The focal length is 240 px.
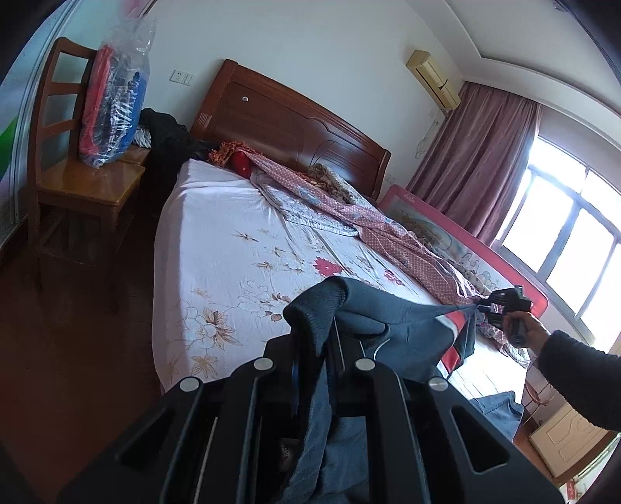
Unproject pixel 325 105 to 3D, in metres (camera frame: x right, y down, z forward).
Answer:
(0.121, -1.279, 1.663)

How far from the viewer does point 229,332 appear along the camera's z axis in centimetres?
30.8

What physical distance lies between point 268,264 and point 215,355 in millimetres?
290

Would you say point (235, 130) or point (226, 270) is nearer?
point (226, 270)

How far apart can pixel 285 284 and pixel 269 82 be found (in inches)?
62.47

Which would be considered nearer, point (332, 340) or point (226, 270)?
point (332, 340)

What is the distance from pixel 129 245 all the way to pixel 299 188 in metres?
0.941

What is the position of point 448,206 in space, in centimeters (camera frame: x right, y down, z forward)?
(150.5, -58.9, 223.7)

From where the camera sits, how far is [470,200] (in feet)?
6.604

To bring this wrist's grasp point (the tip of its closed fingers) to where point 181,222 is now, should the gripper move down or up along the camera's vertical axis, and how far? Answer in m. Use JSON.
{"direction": "up", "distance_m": 0.123}

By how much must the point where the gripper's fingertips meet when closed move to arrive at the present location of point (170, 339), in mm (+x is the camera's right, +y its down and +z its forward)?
(-182, 68, 130)

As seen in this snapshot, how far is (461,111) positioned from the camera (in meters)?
2.039

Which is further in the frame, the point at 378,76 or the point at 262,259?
the point at 378,76

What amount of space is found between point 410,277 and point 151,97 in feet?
6.263

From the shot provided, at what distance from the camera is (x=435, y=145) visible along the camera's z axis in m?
2.367

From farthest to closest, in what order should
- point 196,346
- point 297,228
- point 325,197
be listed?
point 325,197
point 297,228
point 196,346

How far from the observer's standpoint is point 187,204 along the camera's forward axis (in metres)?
0.571

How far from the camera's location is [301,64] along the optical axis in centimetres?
136.9

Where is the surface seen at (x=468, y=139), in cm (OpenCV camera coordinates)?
(178.8, -137.0, 200.8)

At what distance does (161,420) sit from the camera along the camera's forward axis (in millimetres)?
49

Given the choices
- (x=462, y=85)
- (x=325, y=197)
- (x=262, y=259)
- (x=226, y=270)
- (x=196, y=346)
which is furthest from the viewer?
(x=462, y=85)

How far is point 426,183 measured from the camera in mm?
2449

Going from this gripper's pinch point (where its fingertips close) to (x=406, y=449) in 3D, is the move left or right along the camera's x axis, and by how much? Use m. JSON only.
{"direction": "right", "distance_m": 0.023}

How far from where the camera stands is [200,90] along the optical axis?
1.186 metres

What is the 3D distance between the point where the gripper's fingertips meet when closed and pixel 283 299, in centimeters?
31.9

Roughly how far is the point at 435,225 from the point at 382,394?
6.623 ft

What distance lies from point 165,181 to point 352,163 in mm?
1587
